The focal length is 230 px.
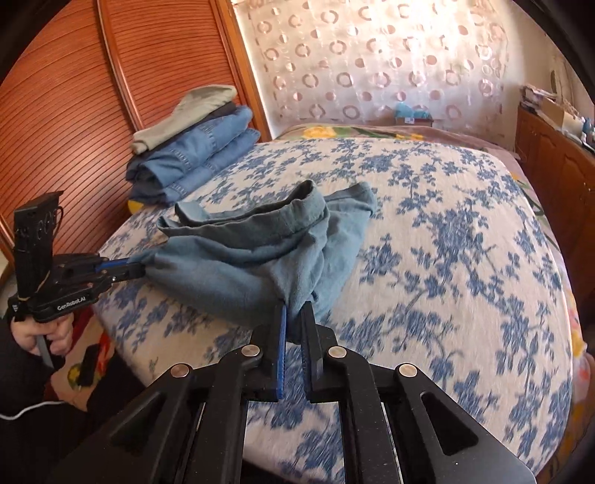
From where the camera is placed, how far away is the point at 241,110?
0.414 m

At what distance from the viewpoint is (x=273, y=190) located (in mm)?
313

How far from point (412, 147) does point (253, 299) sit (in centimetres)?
36.7

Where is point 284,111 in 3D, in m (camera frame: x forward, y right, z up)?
(2.036, -0.065, 1.373)

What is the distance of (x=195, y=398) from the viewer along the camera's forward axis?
0.201 ft

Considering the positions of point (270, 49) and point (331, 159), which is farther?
point (270, 49)

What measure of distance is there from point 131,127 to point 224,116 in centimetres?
64.3

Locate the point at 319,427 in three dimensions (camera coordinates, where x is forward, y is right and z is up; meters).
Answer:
(0.104, 0.017, -0.106)

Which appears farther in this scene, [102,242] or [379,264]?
[102,242]

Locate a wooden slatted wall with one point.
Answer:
(74, 104)

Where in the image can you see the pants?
[253, 257]

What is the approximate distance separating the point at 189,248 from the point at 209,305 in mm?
54

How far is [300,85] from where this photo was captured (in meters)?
1.772

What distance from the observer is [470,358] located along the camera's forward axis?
0.341ft

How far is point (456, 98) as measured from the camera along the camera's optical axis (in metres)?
1.198

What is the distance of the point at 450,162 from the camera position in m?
0.275

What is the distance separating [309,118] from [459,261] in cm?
223.4

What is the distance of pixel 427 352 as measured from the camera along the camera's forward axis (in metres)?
0.119

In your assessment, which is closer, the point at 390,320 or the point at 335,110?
the point at 390,320
